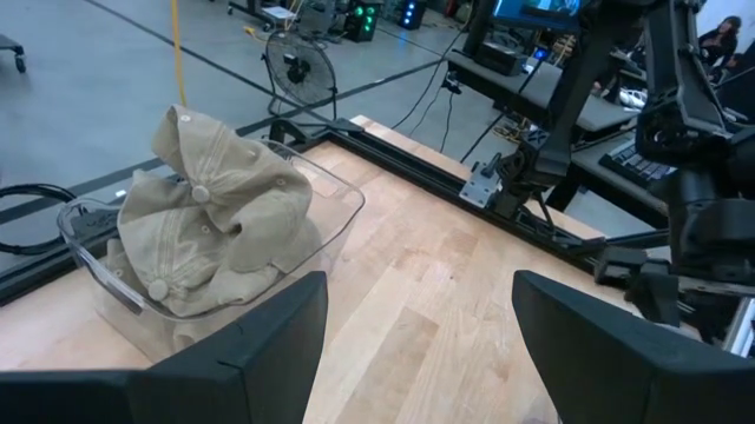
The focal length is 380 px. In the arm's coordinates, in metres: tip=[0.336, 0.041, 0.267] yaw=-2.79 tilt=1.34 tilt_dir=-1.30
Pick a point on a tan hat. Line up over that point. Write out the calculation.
Tan hat: pixel (212, 212)
Where the gripper would land: below the picture
Error right in the picture ≈ -0.123 m
Error up in the picture ≈ 0.216 m
Picture right, in the arm's axes = (cos(yaw), sin(yaw)) = (cos(-2.79), sin(-2.79)) = (-0.939, -0.344)
Picture up, in the arm's axes = (-sin(yaw), cos(yaw)) = (0.344, -0.939)
Move = error right × picture right + error up × picture up = -0.123 × (-0.939, -0.344) + 0.216 × (0.344, -0.939) = (0.190, -0.161) m
Goal = tip + move = (0.336, 0.041) + (0.190, -0.161) = (0.526, -0.120) m
Distance to move = √(0.190² + (-0.161)²) = 0.249 m
Already lined up (within 0.02 m)? 0.249 ≥ 0.02, so no
